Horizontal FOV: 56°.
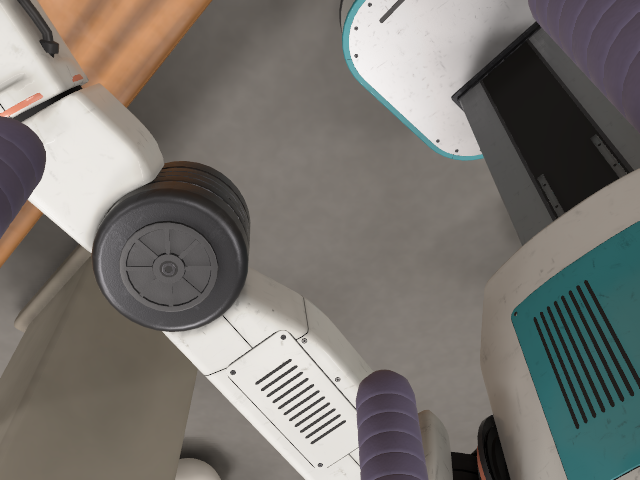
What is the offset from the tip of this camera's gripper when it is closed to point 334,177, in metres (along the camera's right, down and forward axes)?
(0.043, -0.173, 1.634)

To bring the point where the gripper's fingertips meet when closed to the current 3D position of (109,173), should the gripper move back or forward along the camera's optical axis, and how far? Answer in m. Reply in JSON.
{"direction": "forward", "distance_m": 0.253}

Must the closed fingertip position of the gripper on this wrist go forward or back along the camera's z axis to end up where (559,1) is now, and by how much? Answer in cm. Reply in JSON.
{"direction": "back", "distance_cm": 4.9}

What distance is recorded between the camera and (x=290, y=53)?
5.085 ft

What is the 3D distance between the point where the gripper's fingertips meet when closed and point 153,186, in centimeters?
28.1

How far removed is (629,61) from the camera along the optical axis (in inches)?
2.84

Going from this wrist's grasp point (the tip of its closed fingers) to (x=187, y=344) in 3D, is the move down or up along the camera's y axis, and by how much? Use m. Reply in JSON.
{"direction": "down", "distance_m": 0.086}

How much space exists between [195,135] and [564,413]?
139.9 cm

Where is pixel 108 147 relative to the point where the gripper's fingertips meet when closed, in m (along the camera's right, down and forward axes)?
(-0.135, -0.049, 0.248)

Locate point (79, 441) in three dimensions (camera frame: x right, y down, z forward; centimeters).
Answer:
(-57.4, 48.1, 144.4)

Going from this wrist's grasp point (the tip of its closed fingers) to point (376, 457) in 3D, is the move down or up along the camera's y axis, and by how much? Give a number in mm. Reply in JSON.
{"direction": "down", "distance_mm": 64}

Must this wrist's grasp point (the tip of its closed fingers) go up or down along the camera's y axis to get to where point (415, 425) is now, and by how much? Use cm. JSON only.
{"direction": "down", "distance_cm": 5.9}

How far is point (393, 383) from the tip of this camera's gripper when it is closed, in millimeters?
60

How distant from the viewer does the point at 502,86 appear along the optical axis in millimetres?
1220

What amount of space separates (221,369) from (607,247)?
0.344 meters

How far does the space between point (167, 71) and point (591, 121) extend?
106.8 centimetres

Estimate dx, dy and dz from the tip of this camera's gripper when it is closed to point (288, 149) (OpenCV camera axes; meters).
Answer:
(-0.089, -0.247, 1.578)

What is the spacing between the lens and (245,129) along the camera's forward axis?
66.15 inches

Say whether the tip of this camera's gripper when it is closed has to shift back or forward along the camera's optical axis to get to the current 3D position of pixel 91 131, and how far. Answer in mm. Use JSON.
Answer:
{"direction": "forward", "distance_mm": 243}

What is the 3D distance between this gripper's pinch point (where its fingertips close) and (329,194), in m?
1.675
